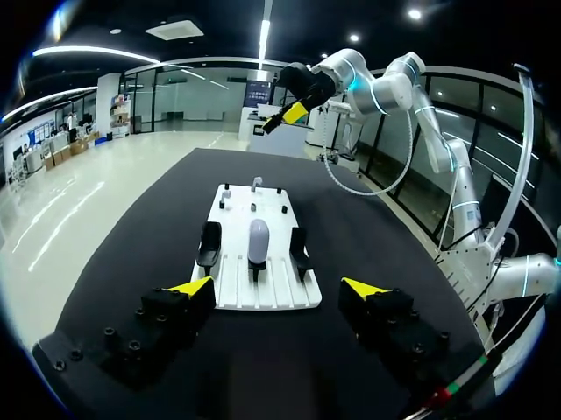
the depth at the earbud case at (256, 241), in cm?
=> Approximately 20.5cm
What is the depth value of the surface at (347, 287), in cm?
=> Approximately 9.2cm
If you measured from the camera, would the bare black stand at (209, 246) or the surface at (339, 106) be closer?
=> The bare black stand at (209, 246)
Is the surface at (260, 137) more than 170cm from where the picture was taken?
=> Yes
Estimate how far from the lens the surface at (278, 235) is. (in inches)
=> Approximately 11.7in
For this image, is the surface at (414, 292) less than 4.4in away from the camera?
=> No
